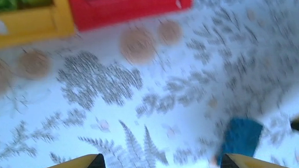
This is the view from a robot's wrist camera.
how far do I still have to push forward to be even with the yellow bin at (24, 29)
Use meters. Roughly 0.117 m.
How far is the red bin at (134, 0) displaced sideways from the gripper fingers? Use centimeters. Left 2.6 cm.
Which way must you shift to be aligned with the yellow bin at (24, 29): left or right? Left.
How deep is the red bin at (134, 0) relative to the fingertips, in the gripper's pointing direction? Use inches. Roughly 6.0 in.
